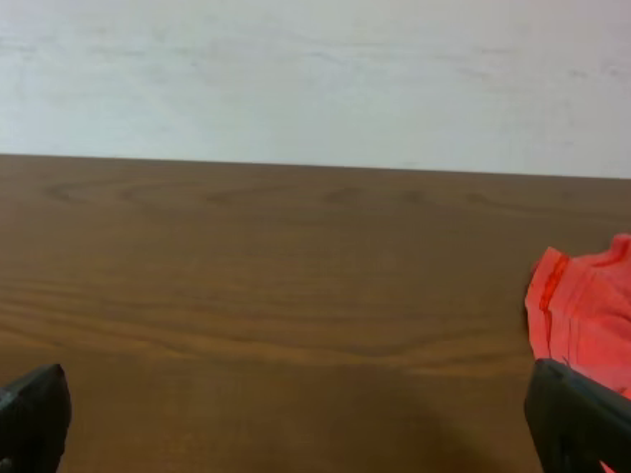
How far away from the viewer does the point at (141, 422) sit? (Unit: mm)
277 mm
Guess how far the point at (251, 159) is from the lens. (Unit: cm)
60 cm
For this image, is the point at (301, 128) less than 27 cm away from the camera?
nope
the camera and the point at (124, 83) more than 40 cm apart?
yep
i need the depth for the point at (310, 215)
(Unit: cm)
50 cm
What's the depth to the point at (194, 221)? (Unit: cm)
48 cm
